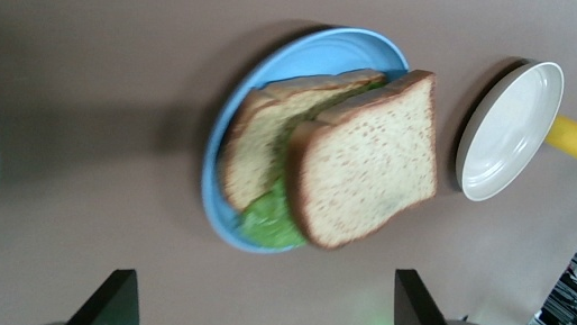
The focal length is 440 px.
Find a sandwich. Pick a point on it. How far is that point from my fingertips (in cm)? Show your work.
Where the fingertips would meet: at (268, 277), depth ≈ 16.4 cm
Sandwich: at (328, 155), depth ≈ 28.5 cm
Forward = object depth - fingertip depth = 28.5 - 16.4 = 12.1 cm
Right of the fingertips ≈ 3.2 cm
Down from the fingertips ≈ -3.4 cm
Total distance = sqrt(forward^2 + right^2 + down^2) = sqrt(12.1^2 + 3.2^2 + (-3.4)^2) = 13.0 cm
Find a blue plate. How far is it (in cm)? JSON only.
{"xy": [335, 51], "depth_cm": 32.5}
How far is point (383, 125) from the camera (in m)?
0.304
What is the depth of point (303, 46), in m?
0.301
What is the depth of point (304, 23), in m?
0.311
